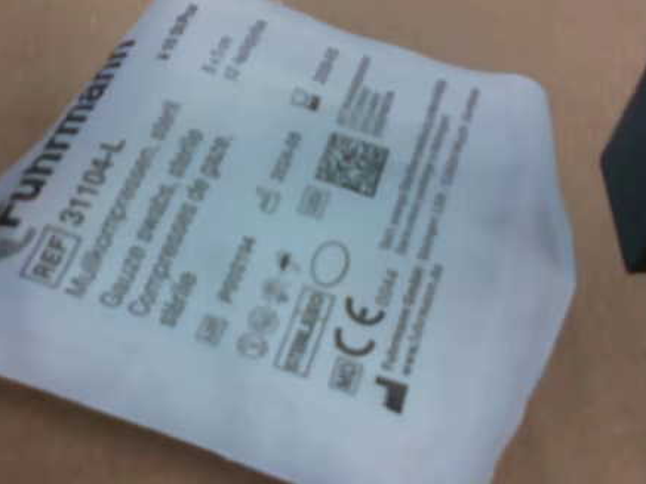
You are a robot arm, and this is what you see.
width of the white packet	7cm
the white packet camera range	11cm
